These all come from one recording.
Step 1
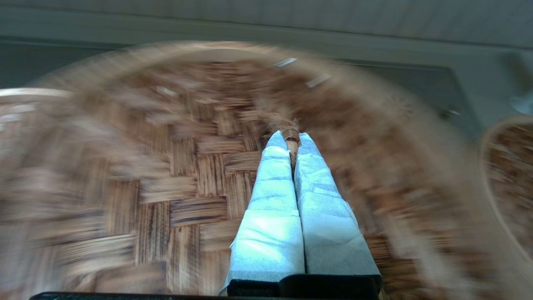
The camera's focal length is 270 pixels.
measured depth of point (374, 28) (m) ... 0.646
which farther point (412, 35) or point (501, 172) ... point (412, 35)
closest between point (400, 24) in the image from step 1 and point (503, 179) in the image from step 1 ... point (503, 179) in the image from step 1
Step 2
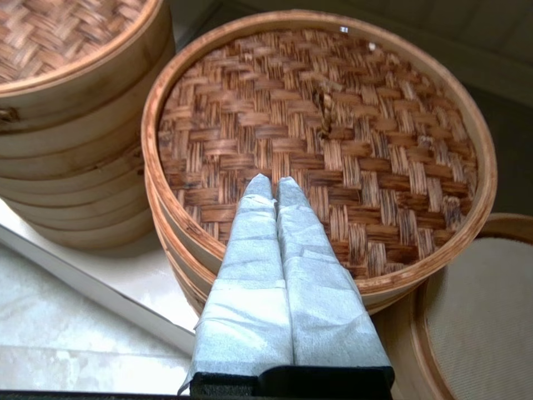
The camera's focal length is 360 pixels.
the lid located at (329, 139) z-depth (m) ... 0.279
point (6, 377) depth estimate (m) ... 1.268
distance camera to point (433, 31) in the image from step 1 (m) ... 0.670
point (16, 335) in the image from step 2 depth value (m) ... 1.336
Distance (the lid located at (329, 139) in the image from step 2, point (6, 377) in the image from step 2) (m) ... 1.592
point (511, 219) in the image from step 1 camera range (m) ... 0.308
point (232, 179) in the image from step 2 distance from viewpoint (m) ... 0.259
